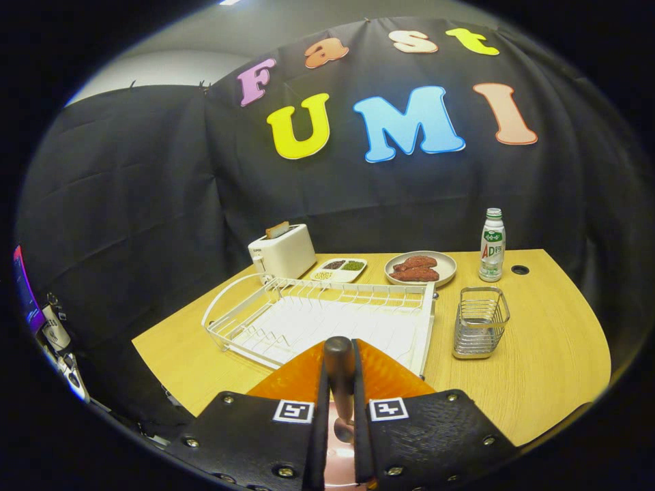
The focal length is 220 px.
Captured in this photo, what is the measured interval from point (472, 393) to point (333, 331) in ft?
0.936

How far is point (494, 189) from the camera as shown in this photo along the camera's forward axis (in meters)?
0.569

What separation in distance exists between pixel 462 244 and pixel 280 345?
0.666 meters

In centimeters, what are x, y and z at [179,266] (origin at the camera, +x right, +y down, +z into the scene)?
(-74.4, 10.9, 93.7)

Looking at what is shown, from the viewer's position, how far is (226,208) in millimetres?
1111

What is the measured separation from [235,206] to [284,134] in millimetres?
489

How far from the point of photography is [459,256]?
0.620 meters

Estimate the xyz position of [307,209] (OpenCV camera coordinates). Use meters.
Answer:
(-0.083, -0.168, 0.900)

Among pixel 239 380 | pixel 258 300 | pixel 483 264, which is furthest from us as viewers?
pixel 258 300

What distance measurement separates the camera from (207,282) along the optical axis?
1055mm

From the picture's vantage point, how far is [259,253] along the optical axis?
631 millimetres

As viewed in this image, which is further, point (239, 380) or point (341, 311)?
point (341, 311)

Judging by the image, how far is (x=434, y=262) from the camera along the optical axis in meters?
0.589

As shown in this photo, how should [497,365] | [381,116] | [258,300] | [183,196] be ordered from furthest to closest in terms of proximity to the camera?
[183,196] → [381,116] → [258,300] → [497,365]

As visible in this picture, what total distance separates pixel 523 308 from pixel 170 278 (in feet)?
4.289

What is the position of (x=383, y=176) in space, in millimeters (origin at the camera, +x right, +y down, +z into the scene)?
(193, -280, 731)

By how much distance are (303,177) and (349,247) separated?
0.374 m

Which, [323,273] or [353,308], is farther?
[323,273]

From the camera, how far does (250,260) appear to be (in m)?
1.138

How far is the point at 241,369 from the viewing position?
332mm

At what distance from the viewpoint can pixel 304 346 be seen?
1.213 feet

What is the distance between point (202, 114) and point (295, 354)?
55.57 inches

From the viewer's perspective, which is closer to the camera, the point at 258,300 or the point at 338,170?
the point at 258,300
